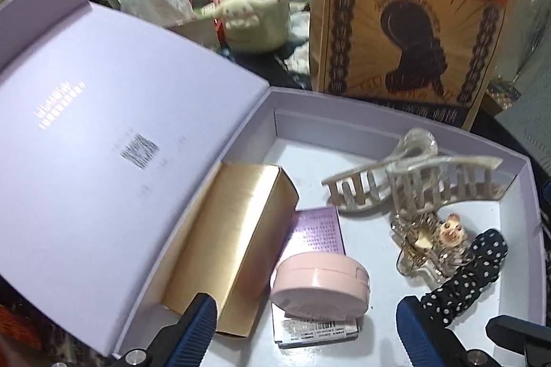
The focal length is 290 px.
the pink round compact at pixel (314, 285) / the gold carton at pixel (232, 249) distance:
5.3 centimeters.
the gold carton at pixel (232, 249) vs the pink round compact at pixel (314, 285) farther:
The gold carton.
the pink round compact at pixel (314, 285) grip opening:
4.6 centimeters.
